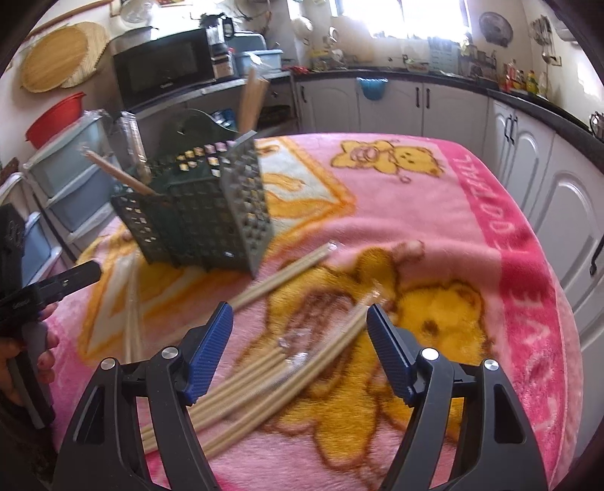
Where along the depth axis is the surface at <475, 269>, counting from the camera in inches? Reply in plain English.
The surface at <475, 269> sits about 6.8 inches away.
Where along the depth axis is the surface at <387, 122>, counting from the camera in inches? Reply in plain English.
The surface at <387, 122> sits about 47.7 inches away.
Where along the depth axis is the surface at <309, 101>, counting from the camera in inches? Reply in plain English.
The surface at <309, 101> sits about 53.1 inches away.
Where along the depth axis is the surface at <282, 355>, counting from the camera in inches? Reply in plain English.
The surface at <282, 355> sits about 6.3 inches away.
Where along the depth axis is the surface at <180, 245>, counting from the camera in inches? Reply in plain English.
The surface at <180, 245> sits about 9.0 inches away.
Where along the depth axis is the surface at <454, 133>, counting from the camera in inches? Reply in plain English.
The surface at <454, 133> sits about 39.9 inches away.
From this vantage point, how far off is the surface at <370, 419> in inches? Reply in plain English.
I'd estimate 4.5 inches.
